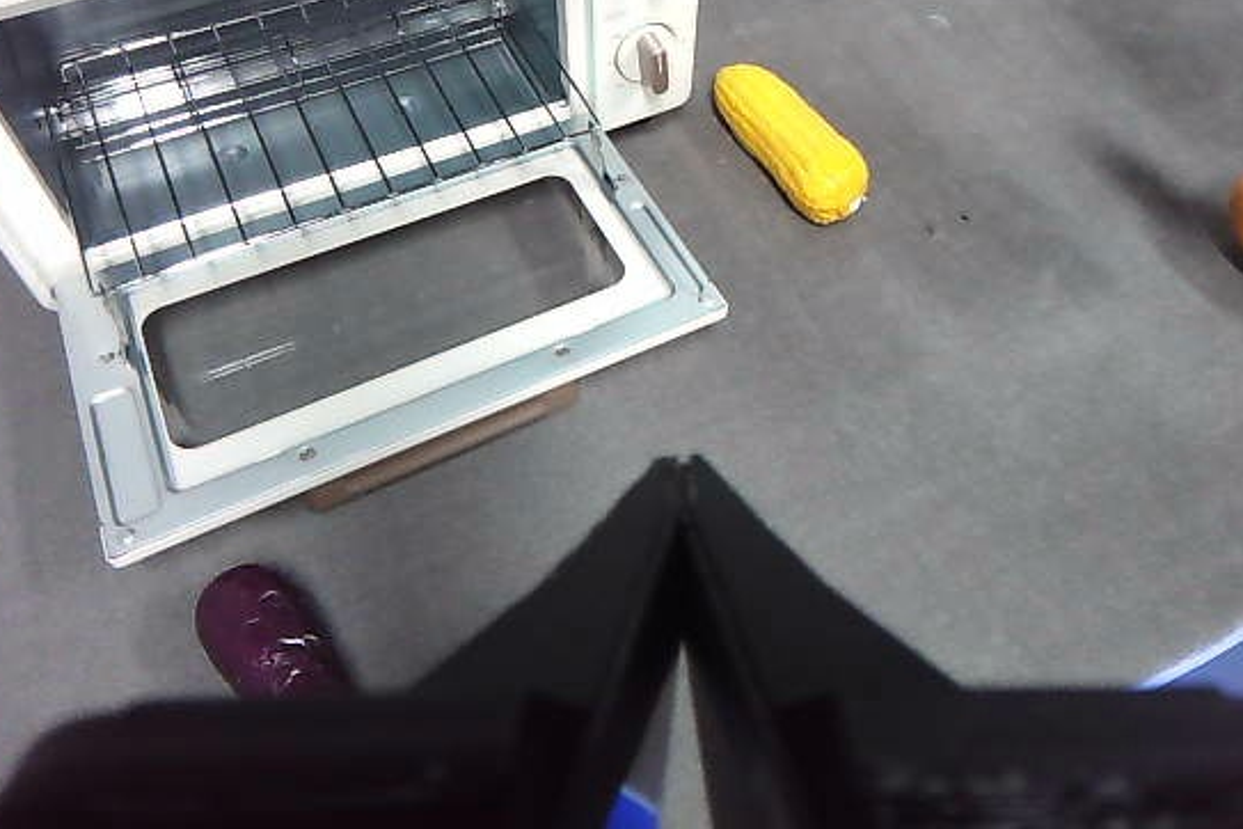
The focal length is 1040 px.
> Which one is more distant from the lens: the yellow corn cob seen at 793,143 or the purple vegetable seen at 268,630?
the yellow corn cob
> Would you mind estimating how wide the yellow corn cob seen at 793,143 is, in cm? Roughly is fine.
4 centimetres
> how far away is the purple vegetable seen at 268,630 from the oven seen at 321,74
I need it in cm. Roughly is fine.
33 centimetres
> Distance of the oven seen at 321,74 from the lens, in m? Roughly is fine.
0.62 metres
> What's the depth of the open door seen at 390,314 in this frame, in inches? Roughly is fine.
22 inches
